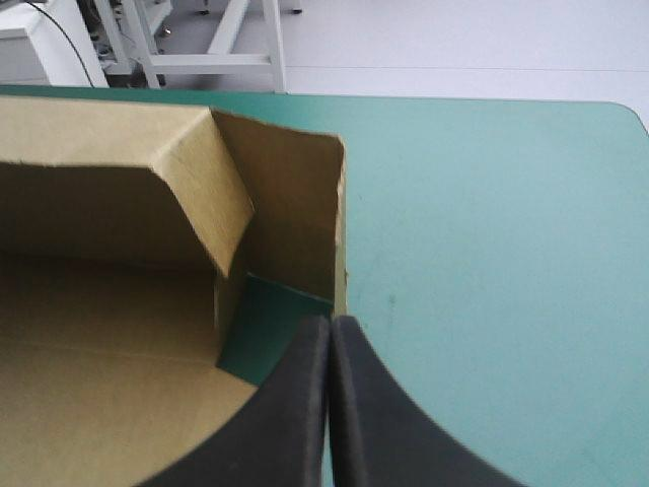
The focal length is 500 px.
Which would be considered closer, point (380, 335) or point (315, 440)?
point (315, 440)

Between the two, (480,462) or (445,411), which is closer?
(480,462)

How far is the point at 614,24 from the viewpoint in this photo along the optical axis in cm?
257.1

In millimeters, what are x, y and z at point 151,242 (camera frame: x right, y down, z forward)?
(-153, 21, 446)

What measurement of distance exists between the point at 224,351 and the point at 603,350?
31.5cm

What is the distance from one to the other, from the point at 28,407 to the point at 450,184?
450 millimetres

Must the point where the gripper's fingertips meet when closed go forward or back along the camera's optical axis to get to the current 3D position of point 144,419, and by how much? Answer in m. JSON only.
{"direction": "forward", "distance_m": 0.258}

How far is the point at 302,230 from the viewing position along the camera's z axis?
0.40m

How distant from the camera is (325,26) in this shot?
263.6cm

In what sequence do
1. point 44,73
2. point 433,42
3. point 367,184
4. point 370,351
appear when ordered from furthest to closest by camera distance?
point 433,42
point 44,73
point 367,184
point 370,351

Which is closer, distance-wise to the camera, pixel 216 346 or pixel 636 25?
pixel 216 346

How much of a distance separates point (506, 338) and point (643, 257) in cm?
17.6

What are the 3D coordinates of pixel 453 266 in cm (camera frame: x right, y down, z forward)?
(12.5, 4.5, 48.3)

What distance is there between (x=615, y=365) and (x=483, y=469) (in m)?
0.42

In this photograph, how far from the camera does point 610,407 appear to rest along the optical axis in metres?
0.38

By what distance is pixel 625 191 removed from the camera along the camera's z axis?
553mm

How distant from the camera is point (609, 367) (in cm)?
40.7

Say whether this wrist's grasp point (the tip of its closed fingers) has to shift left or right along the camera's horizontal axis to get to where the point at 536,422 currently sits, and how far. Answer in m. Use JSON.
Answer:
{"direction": "right", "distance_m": 0.158}

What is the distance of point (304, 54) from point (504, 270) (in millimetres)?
2146

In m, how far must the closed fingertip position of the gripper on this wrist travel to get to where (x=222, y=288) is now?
0.29

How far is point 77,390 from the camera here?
15.73 inches

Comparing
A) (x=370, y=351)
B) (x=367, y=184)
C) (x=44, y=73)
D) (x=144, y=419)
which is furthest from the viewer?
(x=44, y=73)

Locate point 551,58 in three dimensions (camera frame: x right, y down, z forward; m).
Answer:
(1.055, -0.748, 2.343)

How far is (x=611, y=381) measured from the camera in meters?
0.40

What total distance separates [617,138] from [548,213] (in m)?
0.18

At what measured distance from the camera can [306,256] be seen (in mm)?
423

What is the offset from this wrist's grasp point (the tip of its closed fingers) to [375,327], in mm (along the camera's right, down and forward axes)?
(44, 61, 314)
